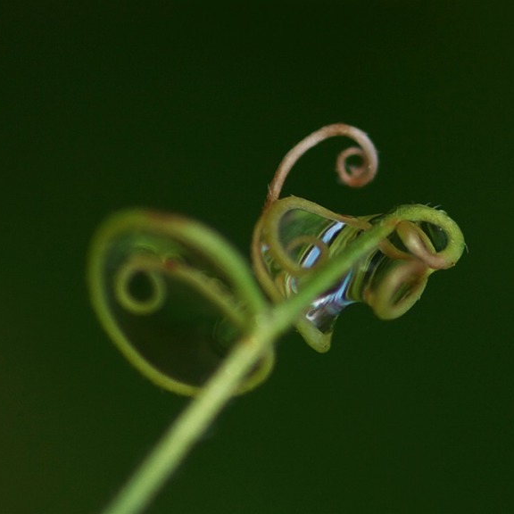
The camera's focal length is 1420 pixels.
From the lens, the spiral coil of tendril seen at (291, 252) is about 57 mm away.
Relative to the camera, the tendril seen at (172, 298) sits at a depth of 54 mm.
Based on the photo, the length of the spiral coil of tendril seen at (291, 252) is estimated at 14 mm.
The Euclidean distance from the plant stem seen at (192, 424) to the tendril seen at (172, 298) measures 9 mm.
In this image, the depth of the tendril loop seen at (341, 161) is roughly 64 mm.
